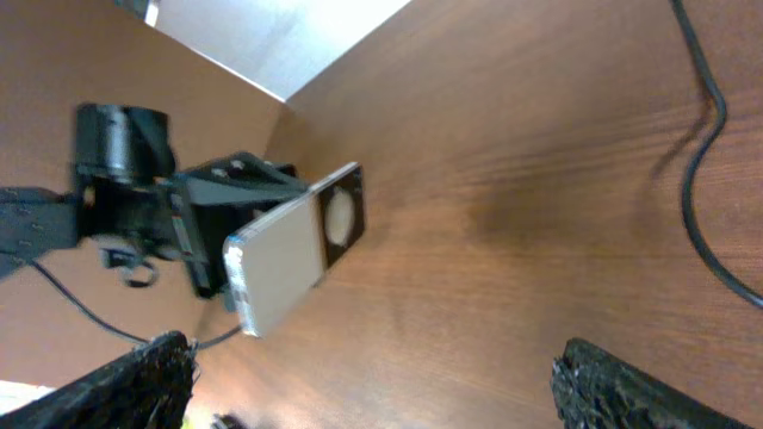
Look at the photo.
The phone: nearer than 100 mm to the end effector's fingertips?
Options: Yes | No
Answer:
No
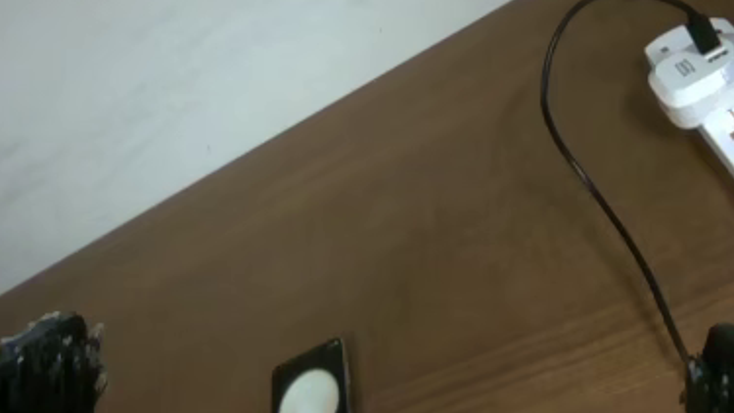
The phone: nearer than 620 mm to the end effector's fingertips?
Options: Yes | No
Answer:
Yes
